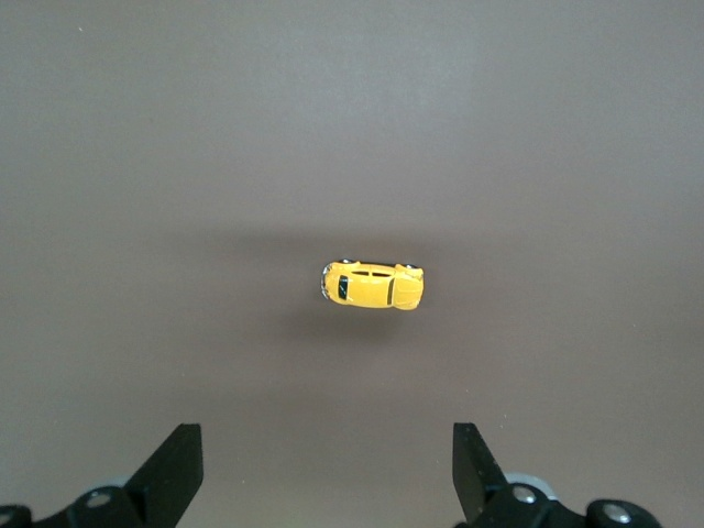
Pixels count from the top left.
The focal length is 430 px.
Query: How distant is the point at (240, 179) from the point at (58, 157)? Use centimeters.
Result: 18.7
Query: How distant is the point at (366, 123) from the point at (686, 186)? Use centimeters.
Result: 34.3
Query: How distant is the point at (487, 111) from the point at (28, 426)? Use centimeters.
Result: 64.7
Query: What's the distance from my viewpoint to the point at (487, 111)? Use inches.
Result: 16.7
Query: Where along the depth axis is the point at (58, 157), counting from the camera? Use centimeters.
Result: 43.4
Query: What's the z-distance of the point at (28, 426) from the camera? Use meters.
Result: 0.520
